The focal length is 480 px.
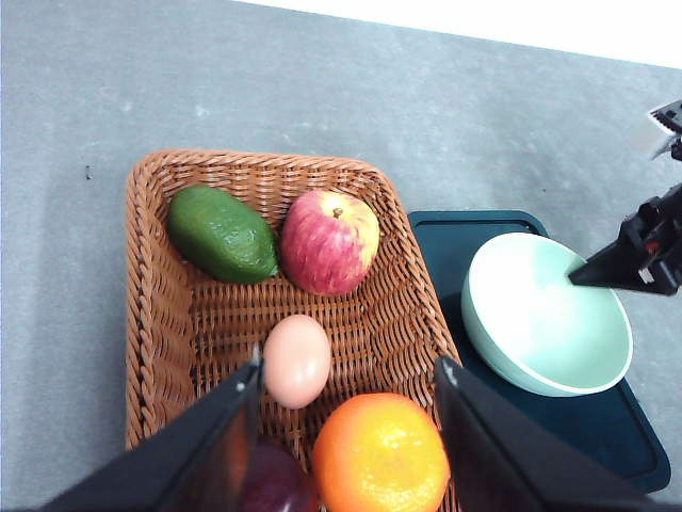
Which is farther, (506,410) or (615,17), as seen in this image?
(615,17)

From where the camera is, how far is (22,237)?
34.5 centimetres

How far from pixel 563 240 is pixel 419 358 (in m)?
0.275

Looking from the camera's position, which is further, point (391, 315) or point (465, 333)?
point (465, 333)

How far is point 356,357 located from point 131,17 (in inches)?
17.27

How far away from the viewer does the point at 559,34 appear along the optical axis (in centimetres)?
77.6

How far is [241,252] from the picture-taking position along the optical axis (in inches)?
12.88

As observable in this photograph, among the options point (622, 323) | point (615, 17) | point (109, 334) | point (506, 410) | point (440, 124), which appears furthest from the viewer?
point (615, 17)

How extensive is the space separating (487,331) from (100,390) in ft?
0.846

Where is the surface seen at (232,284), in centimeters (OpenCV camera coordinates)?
(-9.1, 2.2, 36.1)

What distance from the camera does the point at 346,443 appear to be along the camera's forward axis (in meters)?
0.265

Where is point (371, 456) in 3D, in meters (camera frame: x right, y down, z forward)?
(0.009, 0.107, 0.260)

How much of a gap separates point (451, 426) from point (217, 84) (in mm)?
473

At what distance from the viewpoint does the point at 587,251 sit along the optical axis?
524mm

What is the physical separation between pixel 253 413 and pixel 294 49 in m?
0.546

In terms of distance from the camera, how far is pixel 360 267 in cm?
34.2

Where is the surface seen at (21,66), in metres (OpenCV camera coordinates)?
(-0.299, -0.170, 0.435)

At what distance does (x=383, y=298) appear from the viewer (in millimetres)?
371

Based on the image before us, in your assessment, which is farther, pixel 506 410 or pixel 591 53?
pixel 591 53

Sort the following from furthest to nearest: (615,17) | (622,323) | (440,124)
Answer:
1. (615,17)
2. (440,124)
3. (622,323)

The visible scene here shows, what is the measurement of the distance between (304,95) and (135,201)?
0.275 m

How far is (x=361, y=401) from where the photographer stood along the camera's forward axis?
0.932 feet

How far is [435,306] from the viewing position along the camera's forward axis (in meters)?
0.340
